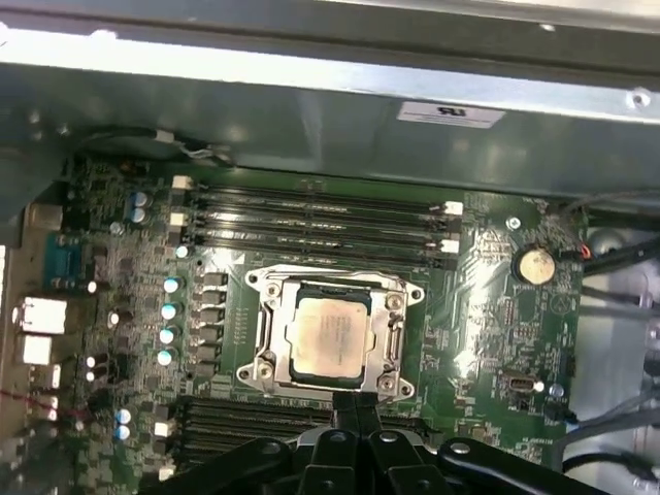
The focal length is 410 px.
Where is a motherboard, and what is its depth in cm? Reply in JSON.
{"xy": [232, 294], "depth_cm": 23.6}
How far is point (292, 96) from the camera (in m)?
0.124
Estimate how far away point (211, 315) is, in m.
0.230
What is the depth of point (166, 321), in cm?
23.7
